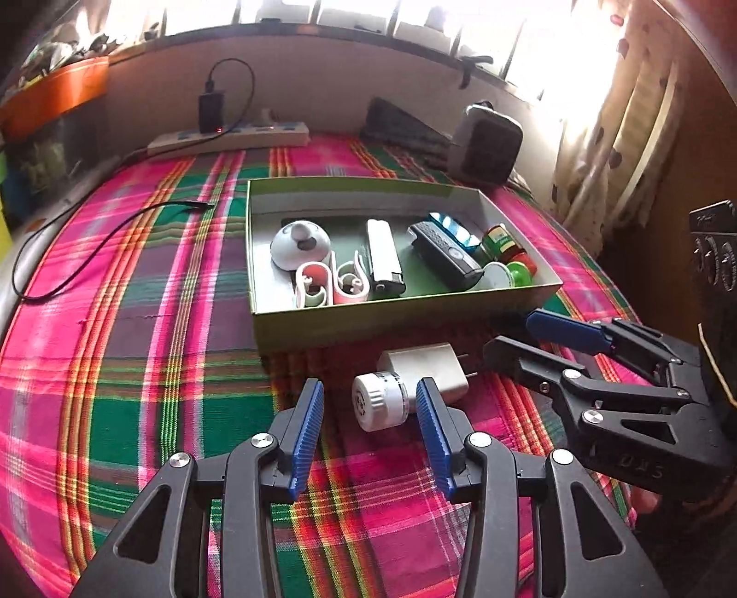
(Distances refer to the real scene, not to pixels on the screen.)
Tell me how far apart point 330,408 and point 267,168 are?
292mm

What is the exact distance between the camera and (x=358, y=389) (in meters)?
0.127

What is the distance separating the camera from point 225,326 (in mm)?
154

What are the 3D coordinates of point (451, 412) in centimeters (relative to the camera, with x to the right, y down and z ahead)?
(2.9, 3.5, 9.2)

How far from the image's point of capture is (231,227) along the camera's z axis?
0.213 m

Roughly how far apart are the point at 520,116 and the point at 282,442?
0.771 metres

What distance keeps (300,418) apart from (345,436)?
0.049m

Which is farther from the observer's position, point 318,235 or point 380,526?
point 318,235

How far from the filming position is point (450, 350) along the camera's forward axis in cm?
15.3

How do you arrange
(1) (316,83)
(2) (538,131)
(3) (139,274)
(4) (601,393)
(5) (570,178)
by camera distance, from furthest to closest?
1. (2) (538,131)
2. (5) (570,178)
3. (1) (316,83)
4. (3) (139,274)
5. (4) (601,393)

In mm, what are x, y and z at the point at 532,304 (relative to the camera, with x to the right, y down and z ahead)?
(140, -8, 213)

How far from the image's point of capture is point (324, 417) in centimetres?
13.4

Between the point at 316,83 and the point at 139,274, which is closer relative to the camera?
the point at 139,274

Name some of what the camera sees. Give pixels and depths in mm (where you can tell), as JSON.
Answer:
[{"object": "green open box", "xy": [369, 322], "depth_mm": 152}, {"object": "black cable", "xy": [96, 251]}, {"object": "white wall charger", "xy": [426, 368], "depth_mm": 142}, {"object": "white round adapter", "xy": [380, 402], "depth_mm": 119}, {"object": "power strip", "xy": [231, 138], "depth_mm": 323}]

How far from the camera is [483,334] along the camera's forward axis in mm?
194

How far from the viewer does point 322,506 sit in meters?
0.105

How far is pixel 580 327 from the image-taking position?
0.452 ft

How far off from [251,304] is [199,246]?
118 mm
